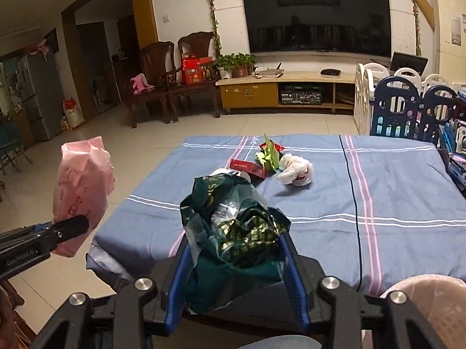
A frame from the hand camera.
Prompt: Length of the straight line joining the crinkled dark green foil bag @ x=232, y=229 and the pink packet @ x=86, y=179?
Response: ~13.6 cm

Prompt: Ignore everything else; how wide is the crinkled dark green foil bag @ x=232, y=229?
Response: ~4.3 cm

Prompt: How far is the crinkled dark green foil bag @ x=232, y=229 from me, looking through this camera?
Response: ~10.7 cm

